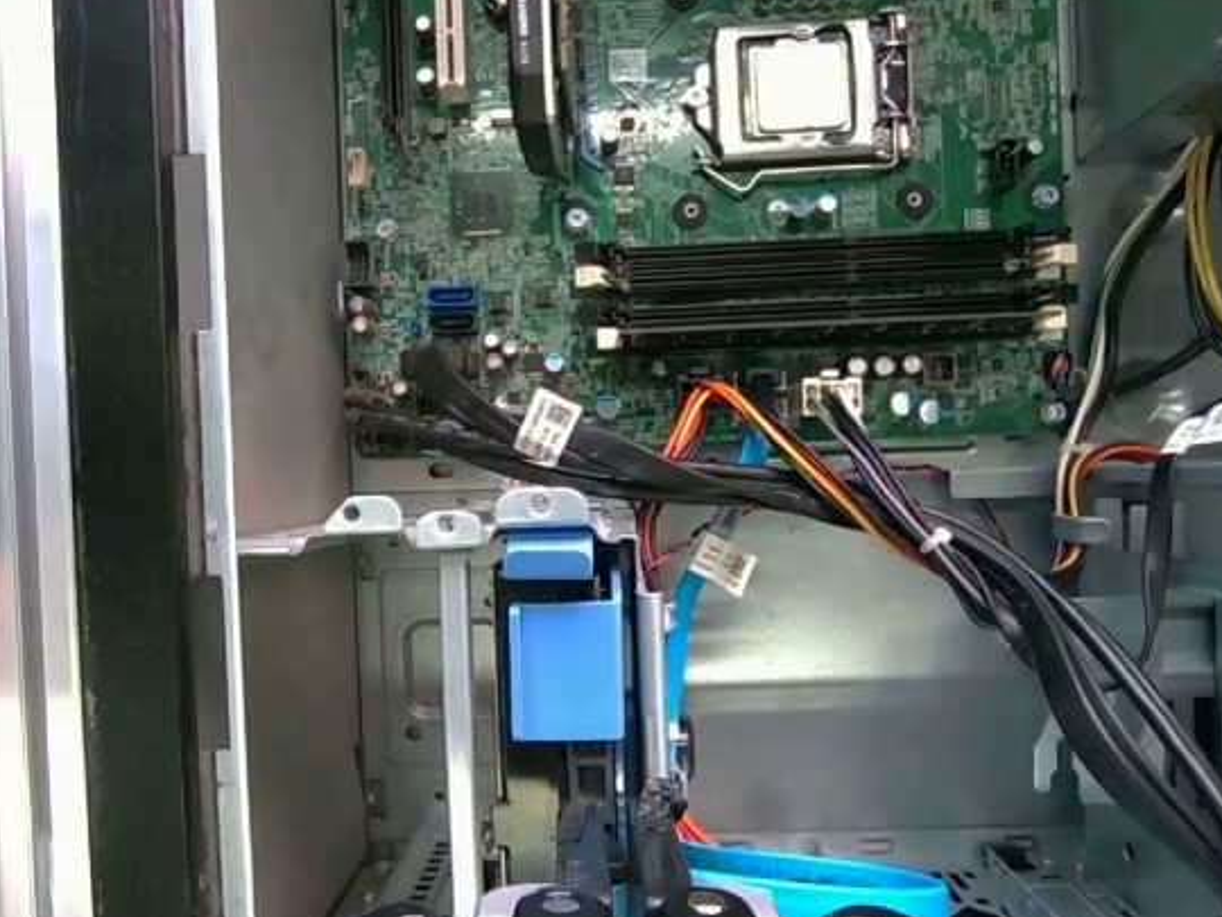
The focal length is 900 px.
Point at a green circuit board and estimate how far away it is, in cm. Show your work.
Location: (449, 207)
Endpoints: (347, 190), (1062, 190)
Apparent size = 1062 − 347 = 715 px
True size ≈ 24.2 cm
Depth = focal length × true size / apparent size = 900 × 24.2 / 715 = 30.5 cm
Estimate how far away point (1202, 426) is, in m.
0.232
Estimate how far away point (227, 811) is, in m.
0.163
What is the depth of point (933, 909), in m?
0.179
